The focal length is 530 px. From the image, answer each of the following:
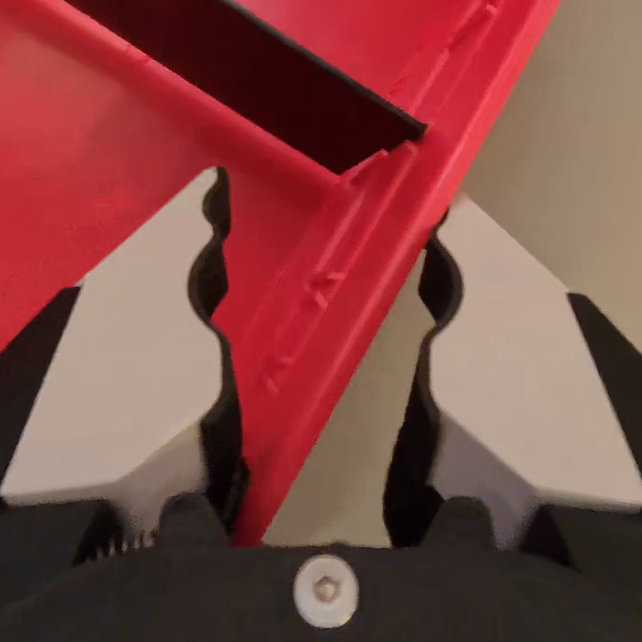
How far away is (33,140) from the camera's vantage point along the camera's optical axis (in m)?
0.182

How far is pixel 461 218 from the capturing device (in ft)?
0.356

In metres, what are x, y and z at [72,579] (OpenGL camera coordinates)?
(-0.024, -0.023, -0.056)

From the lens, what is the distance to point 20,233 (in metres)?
0.185

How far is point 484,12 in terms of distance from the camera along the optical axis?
0.132 m

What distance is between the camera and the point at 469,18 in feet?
0.495

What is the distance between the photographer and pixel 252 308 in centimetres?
19.8

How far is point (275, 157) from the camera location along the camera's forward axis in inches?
7.70

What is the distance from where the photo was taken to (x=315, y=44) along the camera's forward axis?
196 mm

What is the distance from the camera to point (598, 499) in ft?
0.218
